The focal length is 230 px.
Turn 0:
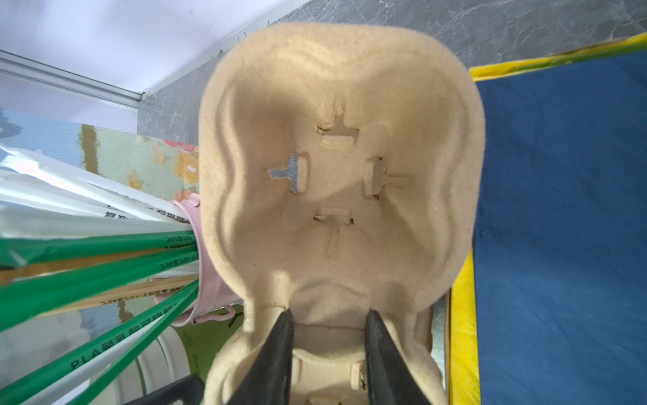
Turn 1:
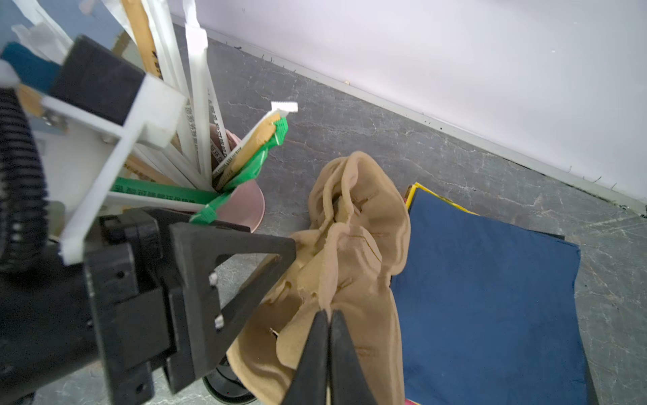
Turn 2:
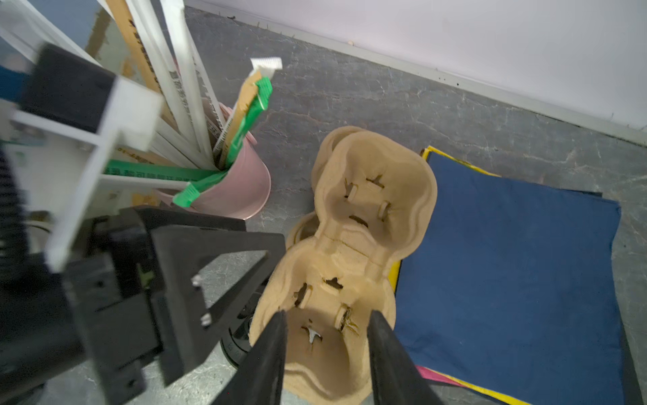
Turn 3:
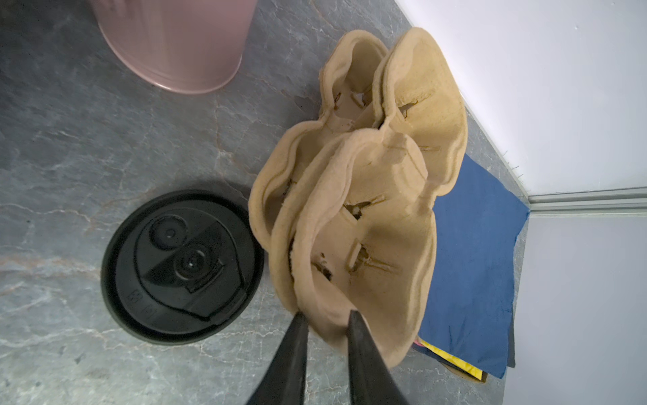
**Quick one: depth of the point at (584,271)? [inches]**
16 in

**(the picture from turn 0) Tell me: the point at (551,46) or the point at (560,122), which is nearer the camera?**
the point at (560,122)

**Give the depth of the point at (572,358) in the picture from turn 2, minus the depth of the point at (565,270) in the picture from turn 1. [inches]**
-2 in

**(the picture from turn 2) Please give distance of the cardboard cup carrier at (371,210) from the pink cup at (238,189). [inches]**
6 in

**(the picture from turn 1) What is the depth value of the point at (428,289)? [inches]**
10 in

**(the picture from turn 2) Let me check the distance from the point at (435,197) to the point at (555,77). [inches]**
12 in

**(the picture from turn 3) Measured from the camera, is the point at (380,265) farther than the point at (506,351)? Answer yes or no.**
no

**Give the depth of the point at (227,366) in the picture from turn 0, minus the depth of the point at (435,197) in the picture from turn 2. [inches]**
-4 in

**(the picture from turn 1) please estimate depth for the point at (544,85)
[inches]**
12 in

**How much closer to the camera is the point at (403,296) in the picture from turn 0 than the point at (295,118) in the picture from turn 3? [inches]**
5 in

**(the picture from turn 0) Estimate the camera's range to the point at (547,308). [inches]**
4 in

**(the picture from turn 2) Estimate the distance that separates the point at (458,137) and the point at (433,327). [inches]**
10 in

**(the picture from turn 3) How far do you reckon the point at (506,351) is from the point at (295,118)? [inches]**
13 in

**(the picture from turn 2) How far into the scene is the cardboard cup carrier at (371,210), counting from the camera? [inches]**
10 in

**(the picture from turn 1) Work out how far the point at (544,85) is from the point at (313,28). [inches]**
14 in

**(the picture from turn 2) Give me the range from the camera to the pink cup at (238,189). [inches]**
9 in

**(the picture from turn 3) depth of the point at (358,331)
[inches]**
3 in

